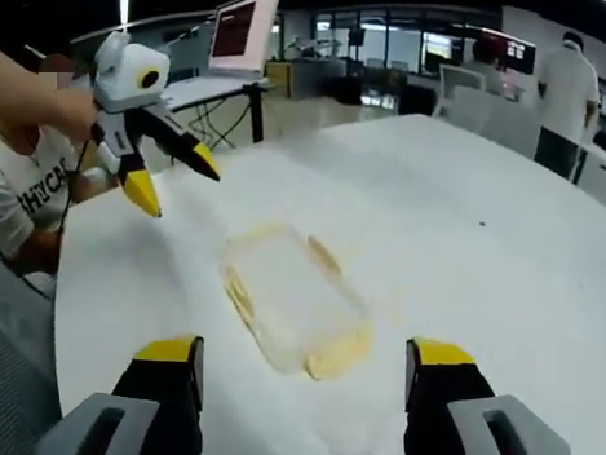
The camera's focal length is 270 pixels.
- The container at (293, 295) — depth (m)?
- 0.272 m.
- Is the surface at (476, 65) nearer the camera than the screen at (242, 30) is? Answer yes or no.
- No.
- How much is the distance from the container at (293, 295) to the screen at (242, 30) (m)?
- 0.671 m.
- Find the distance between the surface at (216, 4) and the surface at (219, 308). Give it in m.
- 6.179 m.
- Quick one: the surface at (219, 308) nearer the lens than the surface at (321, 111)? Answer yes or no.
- Yes.
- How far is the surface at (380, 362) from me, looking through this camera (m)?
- 0.211 m.
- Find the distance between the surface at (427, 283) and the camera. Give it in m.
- 0.282 m.
